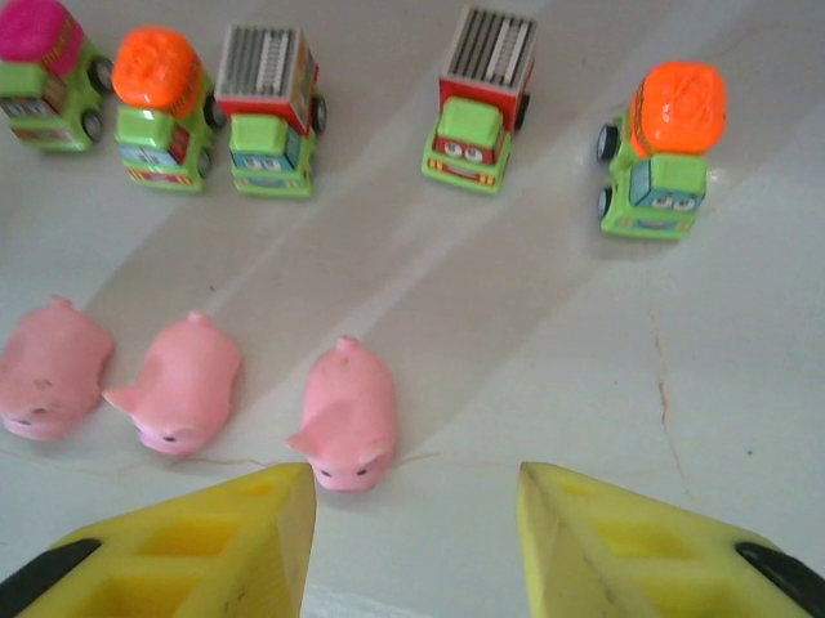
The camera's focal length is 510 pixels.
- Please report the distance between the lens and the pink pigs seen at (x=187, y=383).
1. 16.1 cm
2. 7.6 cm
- 1
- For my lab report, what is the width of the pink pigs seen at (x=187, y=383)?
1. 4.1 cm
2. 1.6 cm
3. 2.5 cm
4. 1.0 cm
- 1
